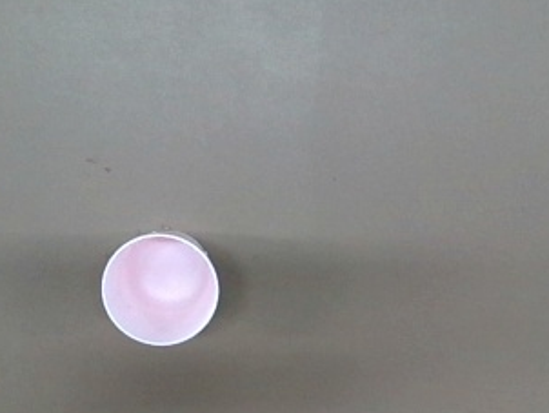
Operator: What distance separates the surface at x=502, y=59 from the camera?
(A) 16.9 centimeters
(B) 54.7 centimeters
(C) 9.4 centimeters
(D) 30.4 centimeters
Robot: B
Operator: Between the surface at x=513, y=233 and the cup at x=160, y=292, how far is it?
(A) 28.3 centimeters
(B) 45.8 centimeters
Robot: A
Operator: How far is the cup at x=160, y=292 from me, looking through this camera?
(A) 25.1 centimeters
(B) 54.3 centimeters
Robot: B
